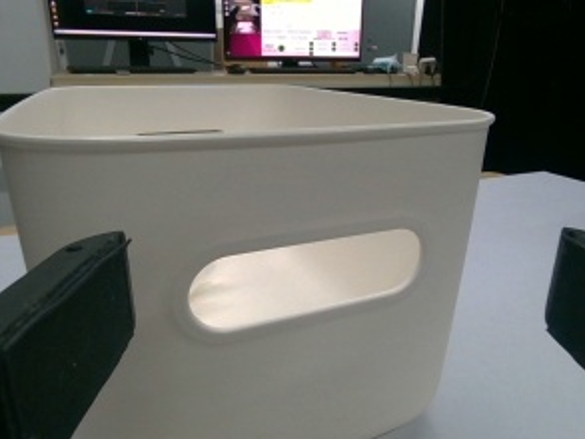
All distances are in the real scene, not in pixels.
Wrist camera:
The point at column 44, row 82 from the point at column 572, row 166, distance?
around 156.4 cm
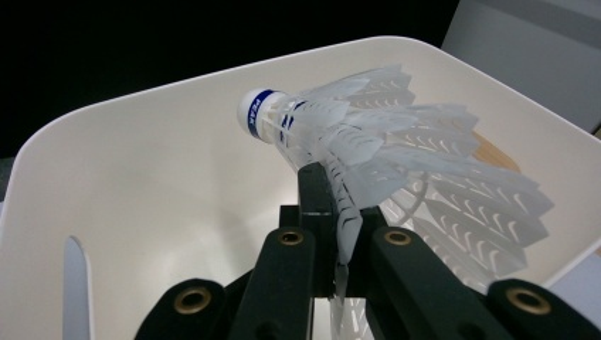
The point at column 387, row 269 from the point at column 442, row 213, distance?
around 7.1 cm
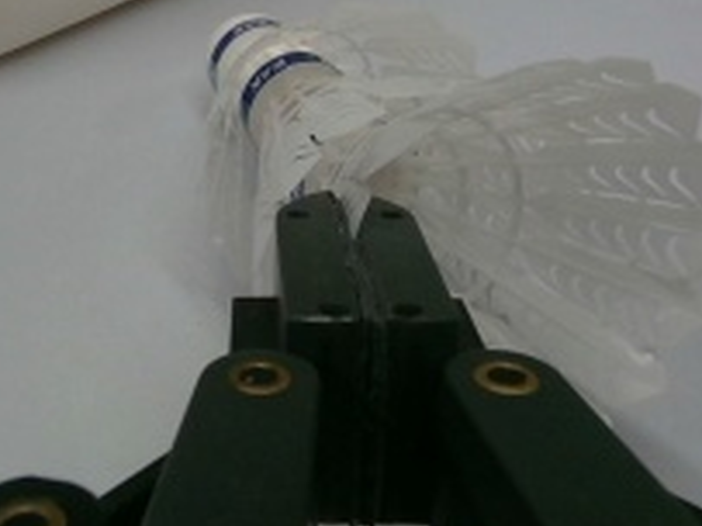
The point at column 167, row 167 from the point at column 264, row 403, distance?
around 13.1 cm
